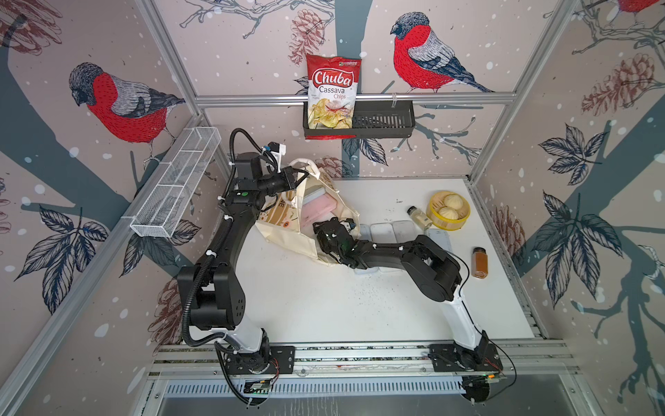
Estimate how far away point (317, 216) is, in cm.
97.0
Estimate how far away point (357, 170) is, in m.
1.253
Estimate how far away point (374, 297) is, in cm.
87.0
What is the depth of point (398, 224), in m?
1.034
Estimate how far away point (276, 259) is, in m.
0.969
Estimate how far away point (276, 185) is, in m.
0.717
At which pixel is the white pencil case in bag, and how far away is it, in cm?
(324, 312), 81.2 cm
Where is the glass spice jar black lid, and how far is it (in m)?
(418, 217), 1.041 m
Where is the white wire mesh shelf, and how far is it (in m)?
(193, 159), 0.874 m
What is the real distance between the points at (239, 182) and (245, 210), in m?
0.111
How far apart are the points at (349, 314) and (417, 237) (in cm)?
40.2
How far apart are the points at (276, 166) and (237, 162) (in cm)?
10.6
